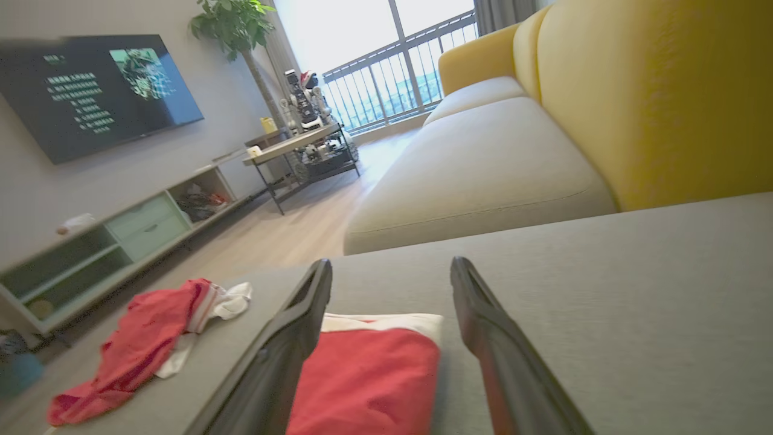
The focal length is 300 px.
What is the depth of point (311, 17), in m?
3.273
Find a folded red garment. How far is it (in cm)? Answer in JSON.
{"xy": [368, 381], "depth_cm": 18.5}
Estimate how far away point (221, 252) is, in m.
1.927
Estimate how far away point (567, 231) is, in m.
0.346
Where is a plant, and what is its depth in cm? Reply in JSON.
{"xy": [232, 21], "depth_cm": 276.2}
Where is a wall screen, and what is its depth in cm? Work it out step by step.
Location: (96, 91)
Endpoints: (80, 36), (114, 146)
Apparent size = sqrt((114 - 80)^2 + (146 - 36)^2) = 115 px
True size: about 74.2 cm
Depth = focal length * true size / apparent size = 300 * 74.2 / 115 = 193.6 cm
